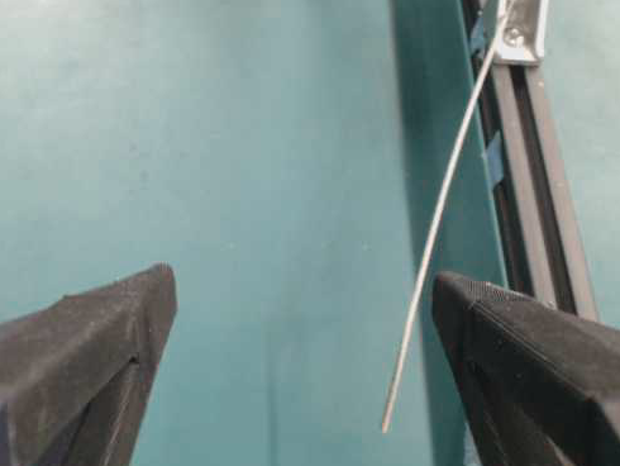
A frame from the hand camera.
Estimate the extra distance from the camera to the spot seen at [523, 9] compared with the surface at [351, 377]. Give it in m. Answer in JSON. Answer: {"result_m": 0.044}
If I drew a straight line from the spot seen at [523, 9] to the surface at [156, 324], how long would it be? Give it in m. Answer in JSON. Answer: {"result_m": 0.222}
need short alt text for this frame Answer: Gripper fingers over a flat surface with a thin pale rod
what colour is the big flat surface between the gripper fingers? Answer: It's a teal, blue-green colour.
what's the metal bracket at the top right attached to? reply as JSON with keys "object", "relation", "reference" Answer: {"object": "metal bracket", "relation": "on", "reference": "grooved rail"}
